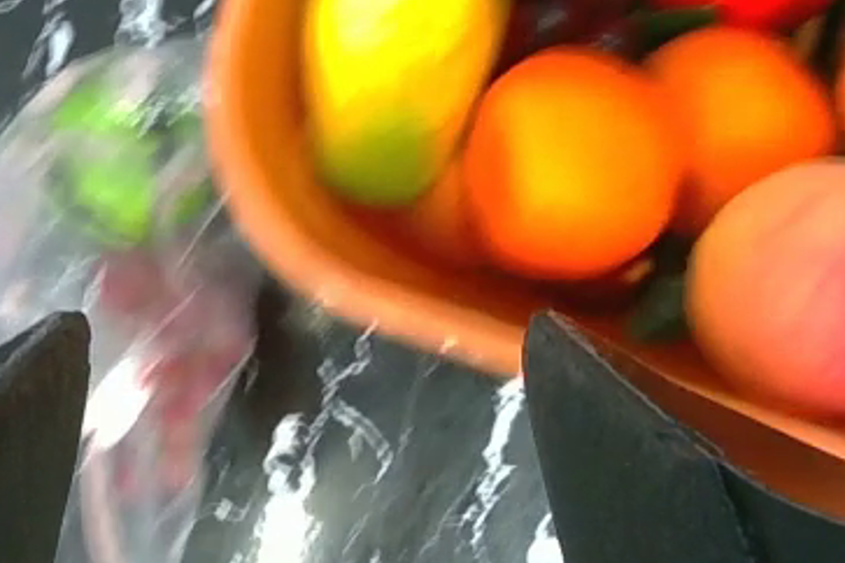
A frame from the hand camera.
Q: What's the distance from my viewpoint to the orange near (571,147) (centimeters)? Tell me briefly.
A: The estimated depth of the orange near (571,147) from the camera is 27.5 centimeters.
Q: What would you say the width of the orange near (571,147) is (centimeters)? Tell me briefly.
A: The physical width of the orange near (571,147) comes out to 6.7 centimeters.
